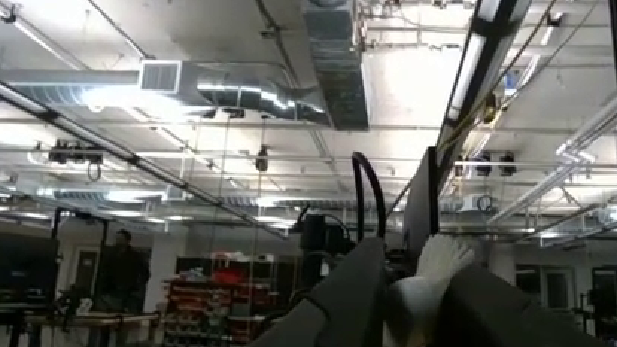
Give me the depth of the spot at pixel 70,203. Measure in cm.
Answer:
It's roughly 529.8 cm from the lens.
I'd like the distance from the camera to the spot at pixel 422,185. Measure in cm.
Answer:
I'd say 106.9 cm.
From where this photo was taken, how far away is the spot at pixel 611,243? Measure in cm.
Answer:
That's 461.9 cm.
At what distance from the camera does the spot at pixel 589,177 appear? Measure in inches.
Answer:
Roughly 184.1 in from the viewpoint.
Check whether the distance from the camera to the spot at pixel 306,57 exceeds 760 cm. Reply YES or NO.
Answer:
NO
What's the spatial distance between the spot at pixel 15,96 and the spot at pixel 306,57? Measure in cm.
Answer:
Around 197.8 cm, point to point.
